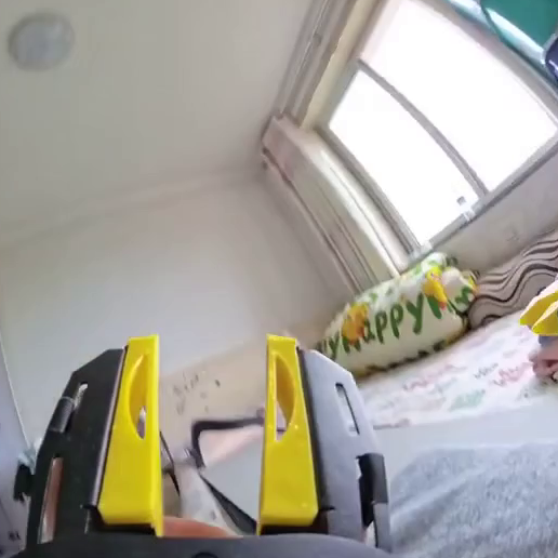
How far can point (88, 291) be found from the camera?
2.878 m

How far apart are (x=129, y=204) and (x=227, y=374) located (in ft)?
8.126

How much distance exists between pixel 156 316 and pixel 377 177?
105.51 inches

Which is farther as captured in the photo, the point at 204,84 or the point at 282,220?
the point at 282,220

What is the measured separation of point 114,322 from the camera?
2.792 m

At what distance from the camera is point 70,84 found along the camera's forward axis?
6.602 ft

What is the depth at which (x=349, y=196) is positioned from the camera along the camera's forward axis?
3009mm

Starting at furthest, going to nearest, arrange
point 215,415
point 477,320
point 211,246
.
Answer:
point 211,246 > point 215,415 > point 477,320

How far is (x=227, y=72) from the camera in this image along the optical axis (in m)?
2.753

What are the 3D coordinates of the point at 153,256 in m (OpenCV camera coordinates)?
(-1.411, -0.282, 3.241)

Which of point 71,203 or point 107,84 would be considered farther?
point 71,203

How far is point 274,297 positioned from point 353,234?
1.075 meters

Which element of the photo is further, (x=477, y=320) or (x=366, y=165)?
(x=366, y=165)

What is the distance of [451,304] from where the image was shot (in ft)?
5.925

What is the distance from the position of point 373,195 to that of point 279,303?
4.965 ft

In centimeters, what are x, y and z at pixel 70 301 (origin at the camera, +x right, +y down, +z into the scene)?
(-225.0, 17.6, 277.7)

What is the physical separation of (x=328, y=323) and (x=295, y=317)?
0.359m

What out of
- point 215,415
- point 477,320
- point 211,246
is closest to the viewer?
point 477,320

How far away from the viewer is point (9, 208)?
256.3 cm

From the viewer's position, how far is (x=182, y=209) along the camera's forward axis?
364.3 centimetres

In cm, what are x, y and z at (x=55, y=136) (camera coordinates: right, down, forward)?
(-209.7, -153.2, 232.2)

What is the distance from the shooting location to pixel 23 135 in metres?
2.077

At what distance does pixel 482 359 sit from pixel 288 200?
295.2cm
